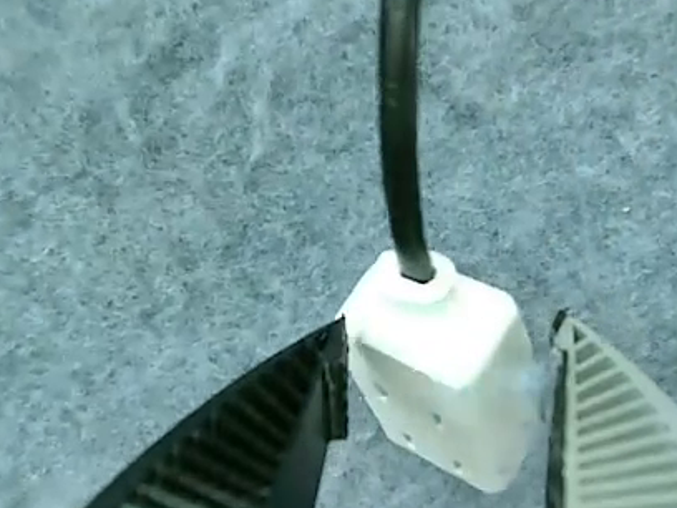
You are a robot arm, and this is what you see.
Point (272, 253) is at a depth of 16.1cm.
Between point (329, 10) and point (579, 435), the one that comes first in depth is point (579, 435).
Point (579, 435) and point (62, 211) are 11.5cm apart.
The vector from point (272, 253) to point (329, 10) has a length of 5.1cm.
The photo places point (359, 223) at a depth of 15.7cm.
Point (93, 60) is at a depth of 15.3cm.
